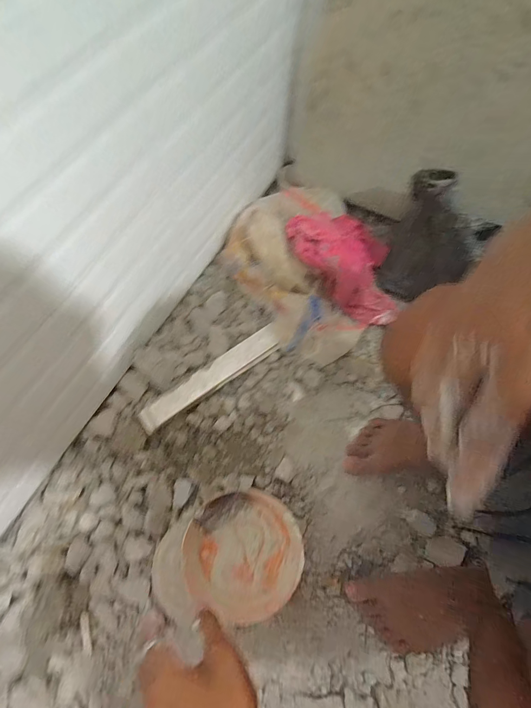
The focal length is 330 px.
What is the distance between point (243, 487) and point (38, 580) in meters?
0.350

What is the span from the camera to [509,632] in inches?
12.77

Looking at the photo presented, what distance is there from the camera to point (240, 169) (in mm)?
697

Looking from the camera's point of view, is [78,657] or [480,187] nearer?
[78,657]

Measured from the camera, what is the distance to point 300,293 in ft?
2.131

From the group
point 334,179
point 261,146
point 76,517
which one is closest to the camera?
point 76,517

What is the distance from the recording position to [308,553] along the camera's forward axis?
0.537 m

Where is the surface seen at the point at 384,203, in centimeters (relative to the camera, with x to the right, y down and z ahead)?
(26.4, -33.3, 72.3)

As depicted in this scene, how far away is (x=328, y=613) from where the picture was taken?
51.2 centimetres

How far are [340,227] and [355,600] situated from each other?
666 millimetres

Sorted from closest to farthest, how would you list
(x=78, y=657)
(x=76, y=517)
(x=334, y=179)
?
1. (x=78, y=657)
2. (x=76, y=517)
3. (x=334, y=179)

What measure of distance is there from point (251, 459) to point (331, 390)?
8.17 inches

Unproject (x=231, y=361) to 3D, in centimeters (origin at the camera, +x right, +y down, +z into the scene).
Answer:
(-6.7, 1.4, 64.3)

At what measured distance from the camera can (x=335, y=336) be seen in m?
0.643

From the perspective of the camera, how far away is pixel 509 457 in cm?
17.2

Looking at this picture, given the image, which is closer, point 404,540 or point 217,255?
point 404,540

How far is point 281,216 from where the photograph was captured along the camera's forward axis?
70.5 centimetres

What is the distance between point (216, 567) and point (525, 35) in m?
0.865

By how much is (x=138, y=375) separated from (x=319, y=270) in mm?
413

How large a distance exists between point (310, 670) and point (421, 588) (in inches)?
8.23

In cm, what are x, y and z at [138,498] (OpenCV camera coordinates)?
(-22.4, 25.6, 57.7)

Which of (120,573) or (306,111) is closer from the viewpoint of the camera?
(120,573)

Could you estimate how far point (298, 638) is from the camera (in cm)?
49.9
